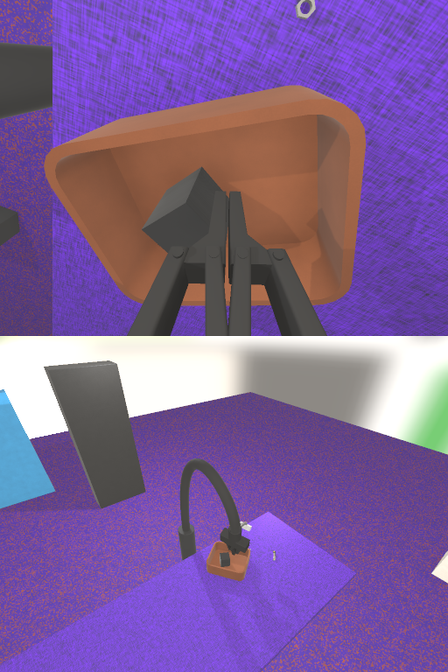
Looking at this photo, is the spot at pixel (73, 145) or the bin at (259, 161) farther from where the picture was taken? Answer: I'd go with the bin at (259, 161).
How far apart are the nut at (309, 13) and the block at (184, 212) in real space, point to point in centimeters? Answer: My estimate is 14.2 centimeters.
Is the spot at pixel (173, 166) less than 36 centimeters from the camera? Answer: yes
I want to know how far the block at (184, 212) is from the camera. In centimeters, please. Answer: Roughly 13.5 centimeters.
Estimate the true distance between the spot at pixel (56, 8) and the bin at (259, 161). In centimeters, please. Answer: Best guess: 17.6 centimeters.
